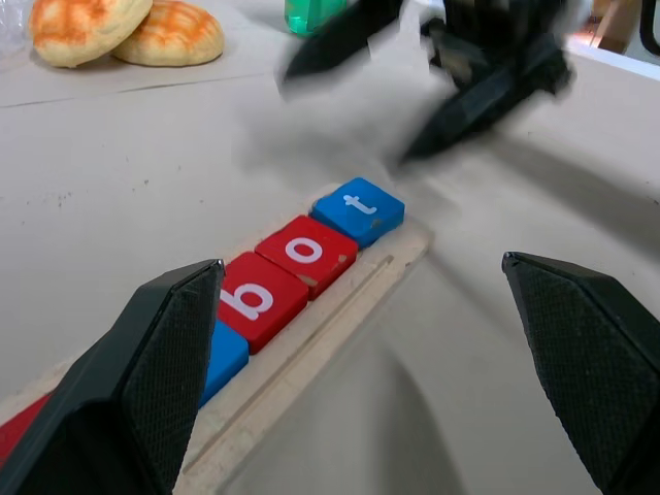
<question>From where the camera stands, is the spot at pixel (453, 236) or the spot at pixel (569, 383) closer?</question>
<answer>The spot at pixel (569, 383)</answer>
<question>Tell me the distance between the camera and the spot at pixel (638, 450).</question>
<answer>6.1 cm</answer>
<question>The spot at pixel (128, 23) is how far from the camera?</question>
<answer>29.0 cm</answer>
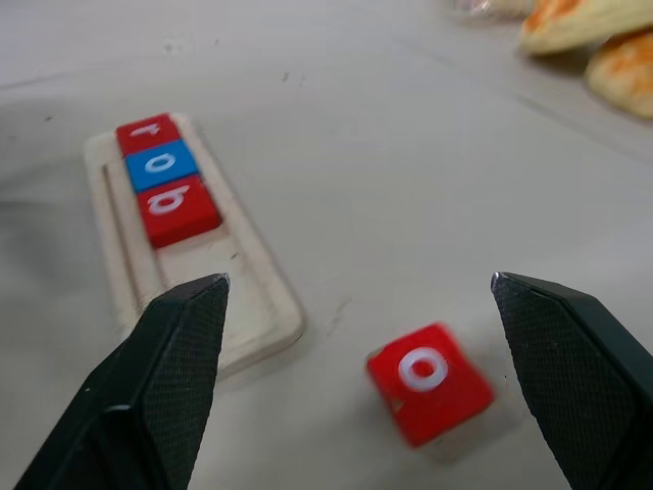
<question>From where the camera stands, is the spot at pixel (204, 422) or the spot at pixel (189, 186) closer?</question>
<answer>The spot at pixel (204, 422)</answer>
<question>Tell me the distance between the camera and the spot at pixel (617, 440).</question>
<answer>6.1 cm</answer>
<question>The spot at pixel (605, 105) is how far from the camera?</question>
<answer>22.2 cm</answer>
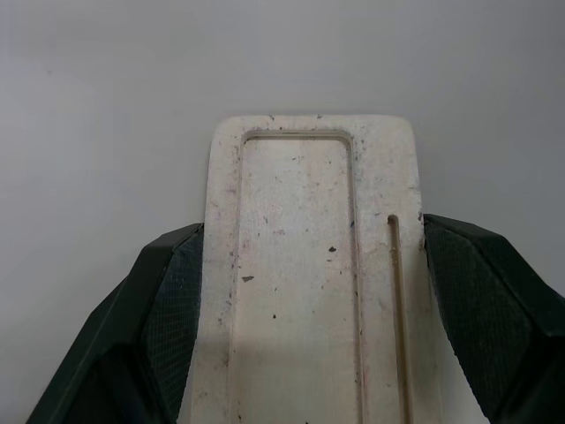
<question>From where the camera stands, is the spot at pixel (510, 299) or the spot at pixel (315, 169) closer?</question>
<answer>The spot at pixel (510, 299)</answer>
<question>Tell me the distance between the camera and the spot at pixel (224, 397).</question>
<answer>8.4 cm</answer>
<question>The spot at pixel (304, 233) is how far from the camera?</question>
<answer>9.9 cm</answer>
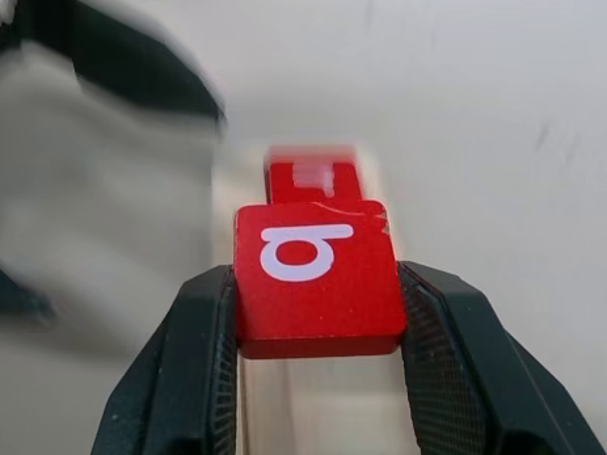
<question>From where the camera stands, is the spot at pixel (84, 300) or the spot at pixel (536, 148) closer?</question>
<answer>The spot at pixel (84, 300)</answer>
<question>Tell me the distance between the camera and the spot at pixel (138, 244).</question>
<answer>16.2 cm</answer>
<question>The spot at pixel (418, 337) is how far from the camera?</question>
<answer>8.4 cm</answer>
